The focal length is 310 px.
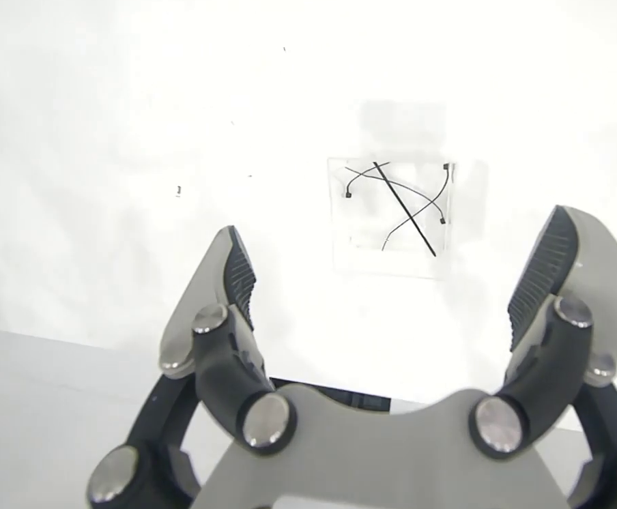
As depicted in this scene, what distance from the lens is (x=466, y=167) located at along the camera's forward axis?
21.2cm

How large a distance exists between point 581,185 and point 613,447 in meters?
0.21

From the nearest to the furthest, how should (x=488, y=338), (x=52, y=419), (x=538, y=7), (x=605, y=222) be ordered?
(x=538, y=7) → (x=605, y=222) → (x=488, y=338) → (x=52, y=419)

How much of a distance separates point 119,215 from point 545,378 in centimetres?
39.3

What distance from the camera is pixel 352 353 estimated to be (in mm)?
337

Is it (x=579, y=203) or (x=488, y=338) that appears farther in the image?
(x=488, y=338)

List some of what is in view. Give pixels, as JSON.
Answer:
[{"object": "small clear square sheet", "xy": [366, 259]}]

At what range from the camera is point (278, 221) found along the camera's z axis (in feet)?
0.98

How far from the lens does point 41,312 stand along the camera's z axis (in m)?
0.47

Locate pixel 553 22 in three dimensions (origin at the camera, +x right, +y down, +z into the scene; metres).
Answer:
(0.159, -0.152, 0.148)

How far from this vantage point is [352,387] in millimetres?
356

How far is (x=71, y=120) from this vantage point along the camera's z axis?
0.33 m

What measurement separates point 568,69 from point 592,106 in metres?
0.03

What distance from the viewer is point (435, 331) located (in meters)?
0.29

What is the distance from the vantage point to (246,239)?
32.2 centimetres

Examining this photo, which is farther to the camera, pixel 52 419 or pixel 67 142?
pixel 52 419

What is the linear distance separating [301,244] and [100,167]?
21.1cm

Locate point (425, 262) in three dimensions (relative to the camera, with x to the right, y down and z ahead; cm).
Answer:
(10.5, 0.7, 26.1)
